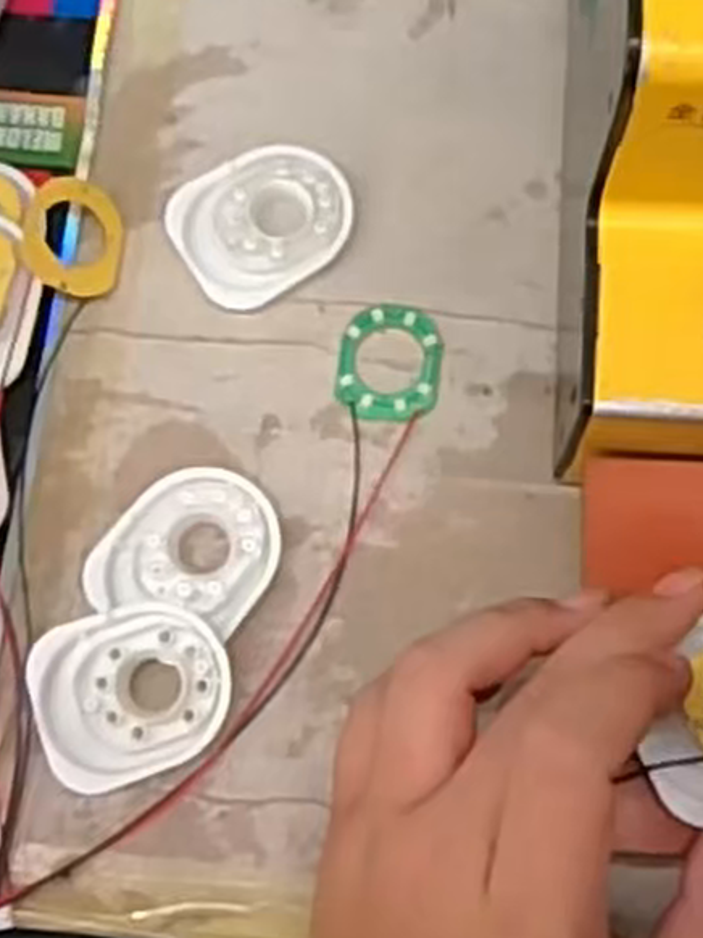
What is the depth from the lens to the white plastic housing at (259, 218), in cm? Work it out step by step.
Opposite edges: (187, 268), (342, 171)
Physical size across the line of sight ≈ 6.0 cm
Size in pixels = √((342 − 187)² + (268 − 171)²) = 183 px
Focal length ≈ 1280 px
Distance from the camera = focal length × physical size / size in pixels = 1280 × 6.0 / 183 = 42.0 cm
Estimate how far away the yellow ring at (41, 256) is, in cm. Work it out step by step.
Opposite edges: (73, 176), (73, 298)
Physical size across the line of sight ≈ 4.0 cm
Size in pixels = 298 − 176 = 122 px
Distance from the camera = focal length × physical size / size in pixels = 1280 × 4.0 / 122 = 42.0 cm
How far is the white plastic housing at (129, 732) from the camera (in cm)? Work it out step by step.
Opposite edges: (27, 690), (232, 690)
Physical size across the line of sight ≈ 6.0 cm
Size in pixels = 232 − 27 = 205 px
Distance from the camera = focal length × physical size / size in pixels = 1280 × 6.0 / 205 = 37.5 cm
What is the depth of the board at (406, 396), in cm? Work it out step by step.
Opposite edges: (390, 303), (390, 422)
Physical size across the line of sight ≈ 3.8 cm
Size in pixels = 422 − 303 = 119 px
Distance from the camera = focal length × physical size / size in pixels = 1280 × 3.8 / 119 = 40.9 cm
